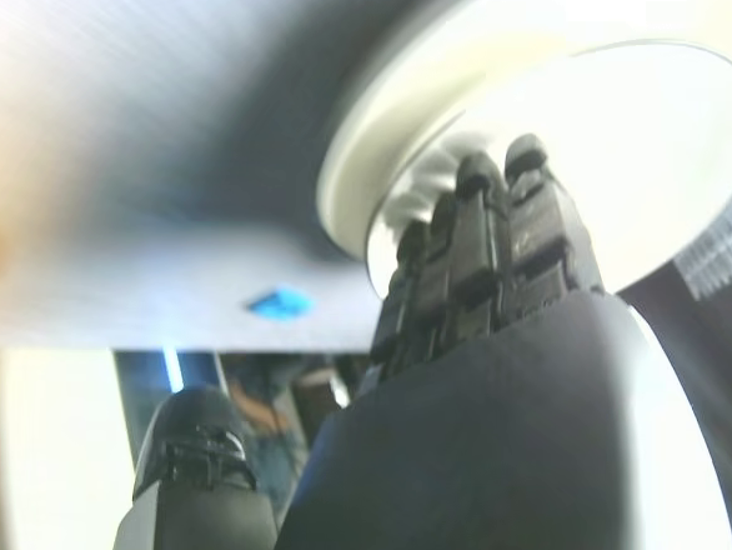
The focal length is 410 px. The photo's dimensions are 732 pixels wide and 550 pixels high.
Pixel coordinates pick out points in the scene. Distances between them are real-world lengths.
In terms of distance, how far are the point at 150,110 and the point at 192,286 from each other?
0.125 m

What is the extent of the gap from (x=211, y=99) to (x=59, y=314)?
0.151 metres

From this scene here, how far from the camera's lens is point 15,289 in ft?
0.598

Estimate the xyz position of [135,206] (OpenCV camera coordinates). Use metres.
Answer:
(-0.087, -0.026, 0.164)

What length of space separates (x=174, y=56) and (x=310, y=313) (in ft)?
0.812

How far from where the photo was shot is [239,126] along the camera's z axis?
14.6cm

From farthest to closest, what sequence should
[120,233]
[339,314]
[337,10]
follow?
[339,314], [120,233], [337,10]

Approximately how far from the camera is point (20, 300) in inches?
7.52

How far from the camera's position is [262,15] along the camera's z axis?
115mm

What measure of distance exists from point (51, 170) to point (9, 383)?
442mm

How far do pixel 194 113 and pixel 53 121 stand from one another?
0.122 feet

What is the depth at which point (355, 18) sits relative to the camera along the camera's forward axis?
12.4cm

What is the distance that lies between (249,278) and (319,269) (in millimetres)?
46

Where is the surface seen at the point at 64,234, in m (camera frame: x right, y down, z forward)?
(-0.114, -0.015, 0.163)

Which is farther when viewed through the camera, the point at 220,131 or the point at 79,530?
the point at 79,530

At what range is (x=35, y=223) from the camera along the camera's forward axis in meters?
0.153

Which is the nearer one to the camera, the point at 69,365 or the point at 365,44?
the point at 365,44

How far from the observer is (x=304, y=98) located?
0.143 m

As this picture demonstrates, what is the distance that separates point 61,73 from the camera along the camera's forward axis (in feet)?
0.362

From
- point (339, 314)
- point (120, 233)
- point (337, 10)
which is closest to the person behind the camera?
point (337, 10)

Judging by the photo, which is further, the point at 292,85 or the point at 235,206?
the point at 235,206

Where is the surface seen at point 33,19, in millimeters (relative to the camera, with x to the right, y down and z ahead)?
(-74, -57, 97)

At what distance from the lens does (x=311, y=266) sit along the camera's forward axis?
0.266m
